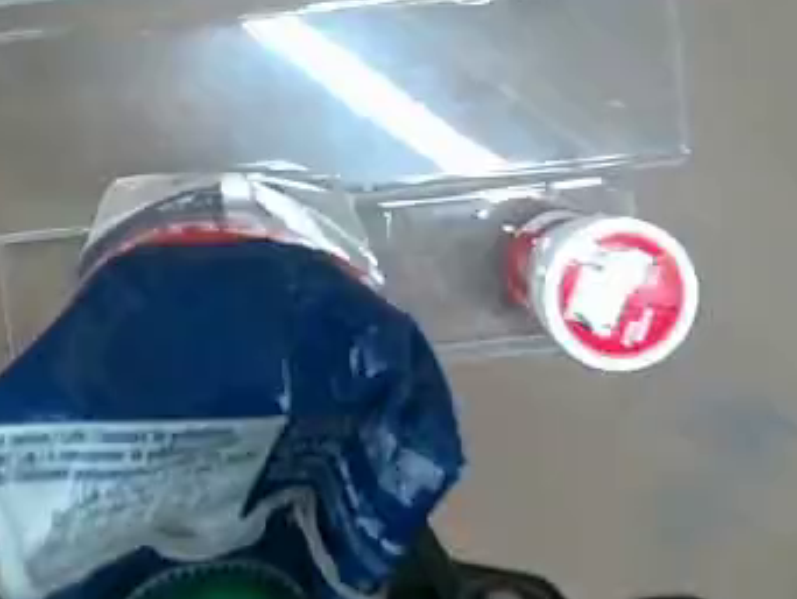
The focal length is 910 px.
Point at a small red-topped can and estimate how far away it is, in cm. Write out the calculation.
Pixel: (607, 283)
Edges: (592, 367), (609, 219)
Size in pixels = sqrt((609 - 592)**2 + (367 - 219)**2) = 149 px
Actual size ~ 5.3 cm
Distance = focal length * actual size / size in pixels = 910 * 5.3 / 149 = 32.4 cm
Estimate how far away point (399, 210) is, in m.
0.430
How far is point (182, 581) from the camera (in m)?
0.104
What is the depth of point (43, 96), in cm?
43.0
